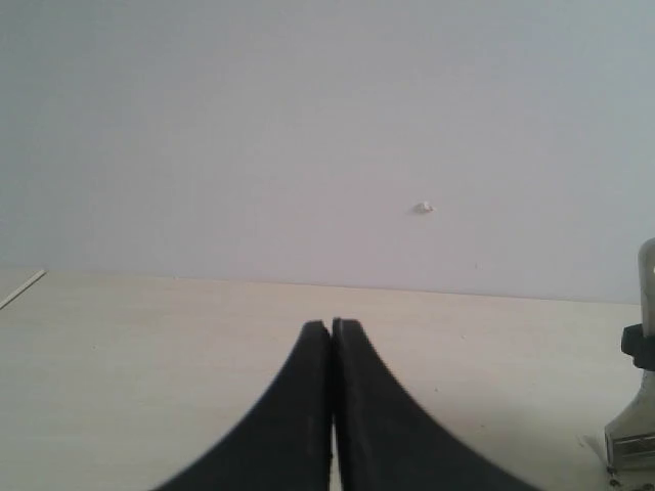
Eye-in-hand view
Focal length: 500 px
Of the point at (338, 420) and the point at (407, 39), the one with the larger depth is the point at (407, 39).
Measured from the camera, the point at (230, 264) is 695 mm away.
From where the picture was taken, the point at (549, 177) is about 641 mm away.
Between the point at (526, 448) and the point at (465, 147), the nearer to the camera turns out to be the point at (526, 448).
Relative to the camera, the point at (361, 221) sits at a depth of 667 mm.
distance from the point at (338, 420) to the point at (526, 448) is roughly 410 mm
